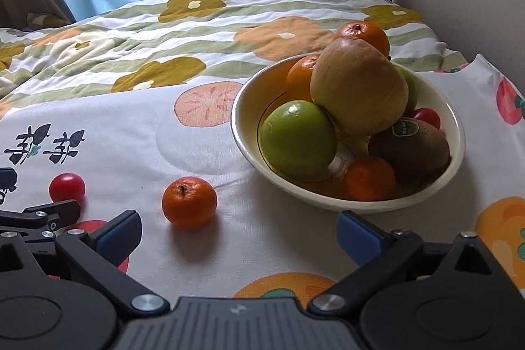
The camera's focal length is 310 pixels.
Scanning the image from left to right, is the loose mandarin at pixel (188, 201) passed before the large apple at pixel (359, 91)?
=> yes
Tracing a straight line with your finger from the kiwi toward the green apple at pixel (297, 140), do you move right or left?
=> left
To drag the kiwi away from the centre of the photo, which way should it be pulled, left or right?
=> right
